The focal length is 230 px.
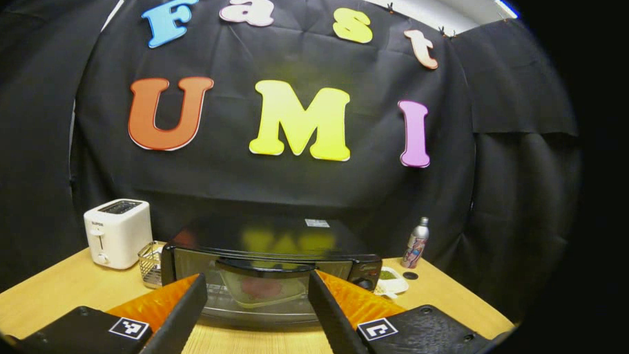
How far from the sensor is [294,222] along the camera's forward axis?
44.2cm

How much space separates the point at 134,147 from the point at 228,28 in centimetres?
59.9

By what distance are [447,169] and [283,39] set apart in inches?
33.81

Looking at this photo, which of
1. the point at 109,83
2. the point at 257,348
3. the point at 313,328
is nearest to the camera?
the point at 257,348

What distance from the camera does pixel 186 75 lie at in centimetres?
57.6

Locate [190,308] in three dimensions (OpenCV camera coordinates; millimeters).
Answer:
(-64, 86, 89)

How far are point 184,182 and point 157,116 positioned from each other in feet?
0.891

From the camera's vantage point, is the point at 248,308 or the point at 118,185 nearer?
the point at 248,308

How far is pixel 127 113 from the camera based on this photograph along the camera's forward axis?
1.670 ft

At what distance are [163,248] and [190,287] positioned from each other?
0.186 meters

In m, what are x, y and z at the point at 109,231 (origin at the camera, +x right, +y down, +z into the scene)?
(-0.419, 0.132, 0.298)

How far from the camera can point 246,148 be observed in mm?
647

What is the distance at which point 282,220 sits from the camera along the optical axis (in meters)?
0.441

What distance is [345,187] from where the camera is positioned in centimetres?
71.2

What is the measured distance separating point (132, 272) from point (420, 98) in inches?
44.94

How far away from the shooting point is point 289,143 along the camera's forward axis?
68.1 centimetres

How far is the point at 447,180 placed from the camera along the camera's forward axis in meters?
0.827

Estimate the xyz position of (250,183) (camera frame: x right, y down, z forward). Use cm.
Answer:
(-19.1, 2.3, 64.7)

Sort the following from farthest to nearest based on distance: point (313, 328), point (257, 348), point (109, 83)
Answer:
point (109, 83) > point (313, 328) > point (257, 348)

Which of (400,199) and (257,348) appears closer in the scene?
(257,348)

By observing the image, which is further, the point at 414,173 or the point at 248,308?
the point at 414,173

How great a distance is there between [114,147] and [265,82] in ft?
1.876

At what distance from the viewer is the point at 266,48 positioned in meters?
0.646
